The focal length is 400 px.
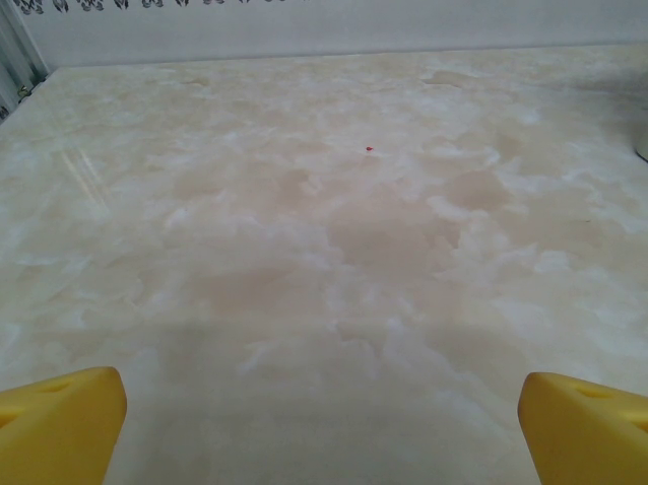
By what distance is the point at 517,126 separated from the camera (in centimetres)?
28.5

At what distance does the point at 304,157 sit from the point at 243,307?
0.121m

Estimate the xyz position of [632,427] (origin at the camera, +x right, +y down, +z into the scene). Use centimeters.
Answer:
(5.2, 3.1, 6.7)

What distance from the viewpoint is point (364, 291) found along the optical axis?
0.194 metres

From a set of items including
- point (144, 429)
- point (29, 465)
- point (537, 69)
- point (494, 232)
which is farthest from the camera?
point (537, 69)

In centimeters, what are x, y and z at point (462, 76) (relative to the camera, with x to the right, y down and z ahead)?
(11.7, -14.0, 33.9)

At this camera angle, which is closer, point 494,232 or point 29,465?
point 29,465

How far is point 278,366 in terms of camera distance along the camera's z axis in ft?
0.555

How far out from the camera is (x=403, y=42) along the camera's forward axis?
1.349ft

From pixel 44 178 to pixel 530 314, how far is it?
0.307 m

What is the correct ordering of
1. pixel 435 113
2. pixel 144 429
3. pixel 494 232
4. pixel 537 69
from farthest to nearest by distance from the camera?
pixel 537 69
pixel 435 113
pixel 494 232
pixel 144 429

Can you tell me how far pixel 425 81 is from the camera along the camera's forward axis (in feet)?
1.098

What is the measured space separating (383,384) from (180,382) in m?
0.085

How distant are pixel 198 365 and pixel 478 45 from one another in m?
0.411

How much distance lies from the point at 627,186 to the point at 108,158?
0.336 metres

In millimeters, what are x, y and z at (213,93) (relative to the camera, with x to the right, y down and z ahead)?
(-93, -126, 336)

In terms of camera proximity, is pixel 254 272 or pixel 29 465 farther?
pixel 254 272

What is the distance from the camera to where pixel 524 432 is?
0.093 meters

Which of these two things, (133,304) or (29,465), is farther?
(133,304)

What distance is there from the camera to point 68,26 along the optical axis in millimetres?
397

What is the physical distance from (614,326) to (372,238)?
0.117 metres

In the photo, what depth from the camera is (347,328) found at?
18.1 cm

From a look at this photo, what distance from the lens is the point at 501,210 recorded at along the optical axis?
0.748 feet
